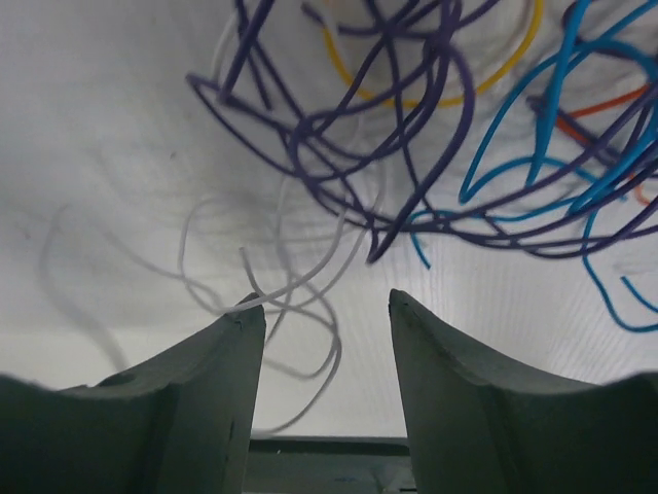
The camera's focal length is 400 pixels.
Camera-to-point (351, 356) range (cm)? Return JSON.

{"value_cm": 22.0}

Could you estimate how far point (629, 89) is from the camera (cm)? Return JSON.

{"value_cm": 10.9}

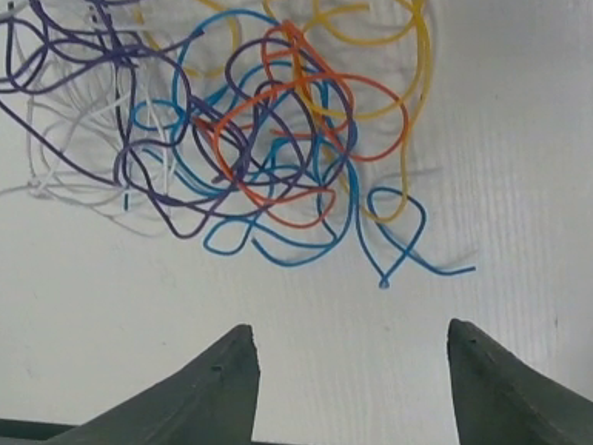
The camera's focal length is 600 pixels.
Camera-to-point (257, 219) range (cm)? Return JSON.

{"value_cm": 29.3}

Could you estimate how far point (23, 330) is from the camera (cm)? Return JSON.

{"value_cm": 38.7}

